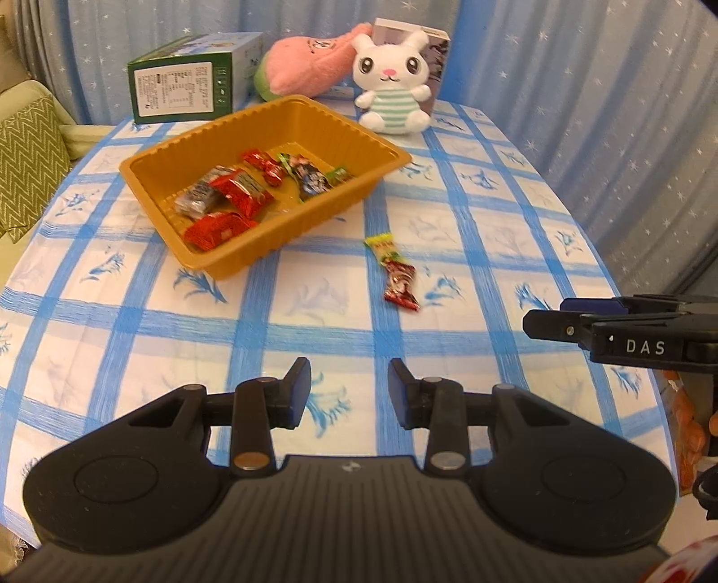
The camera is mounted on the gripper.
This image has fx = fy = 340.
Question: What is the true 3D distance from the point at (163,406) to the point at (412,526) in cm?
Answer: 7.0

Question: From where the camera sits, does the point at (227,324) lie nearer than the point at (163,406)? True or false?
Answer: false

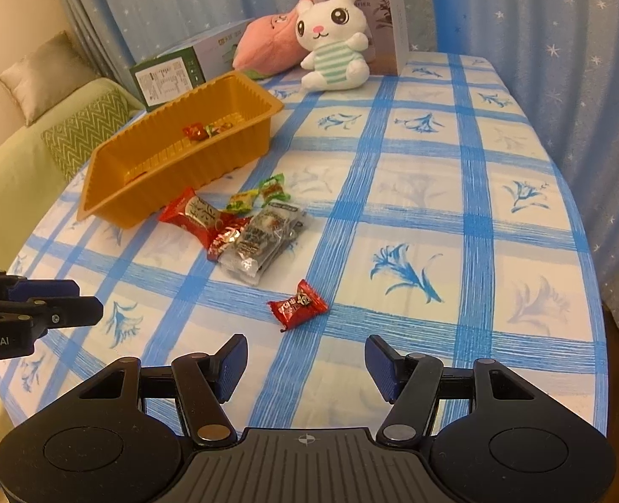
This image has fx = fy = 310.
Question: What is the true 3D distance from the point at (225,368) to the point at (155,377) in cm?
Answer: 2.4

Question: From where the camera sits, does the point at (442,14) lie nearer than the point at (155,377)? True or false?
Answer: false

